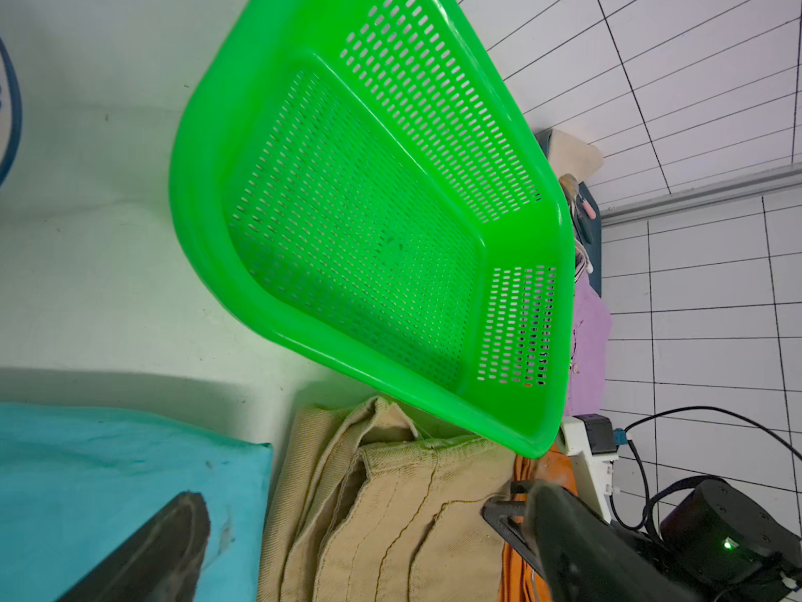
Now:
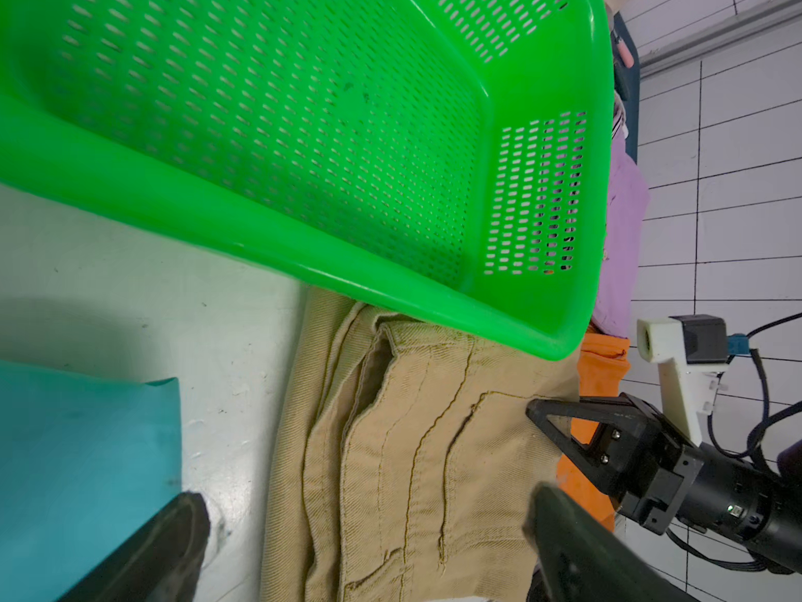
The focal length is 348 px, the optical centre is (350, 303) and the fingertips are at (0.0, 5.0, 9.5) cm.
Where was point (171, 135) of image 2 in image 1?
[280, 272]
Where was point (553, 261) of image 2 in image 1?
[531, 376]
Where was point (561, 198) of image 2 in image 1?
[537, 329]
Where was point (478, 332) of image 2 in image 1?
[471, 429]
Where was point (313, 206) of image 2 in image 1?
[359, 321]
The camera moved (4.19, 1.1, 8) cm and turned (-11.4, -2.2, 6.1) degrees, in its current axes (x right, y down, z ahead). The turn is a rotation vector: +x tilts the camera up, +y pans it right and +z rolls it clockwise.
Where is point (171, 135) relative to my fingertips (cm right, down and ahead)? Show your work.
Same point in image 1: (280, 272)
Lens distortion: small
With the camera's turn undone = (280, 272) rotated by (11.4, 2.2, -6.1) degrees = (285, 208)
Shift in x = 285 - 171 = 114 px
Pixels from centre = 285 - 350 = -65 px
Depth = (focal length * move right - pixels from centre * move ahead) / shift = (348 * 4.19 - (-65) * 8) / 114 = (1458.12 - (-520)) / 114 = 1978.12 / 114 = 17.4 cm
Right of the camera ~ -9.0 cm
Down from the camera ~ -7.9 cm
Offset = (right, down, depth) - fingertips = (-9.0, -7.9, 17.4) - (0.0, 5.0, 9.5) = (-9.0, -12.9, 7.9) cm
Is that point where the fingertips would close? no
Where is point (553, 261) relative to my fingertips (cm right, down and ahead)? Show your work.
Same point in image 1: (531, 376)
Lens distortion: small, but non-square pixels can throw off triangulation
Depth ~ 26.5 cm
Right of the camera ~ 15.5 cm
Down from the camera ~ -3.0 cm
Offset = (right, down, depth) - fingertips = (15.5, -3.0, 26.5) - (0.0, 5.0, 9.5) = (15.5, -8.0, 17.0) cm
Is that point where the fingertips would close? no
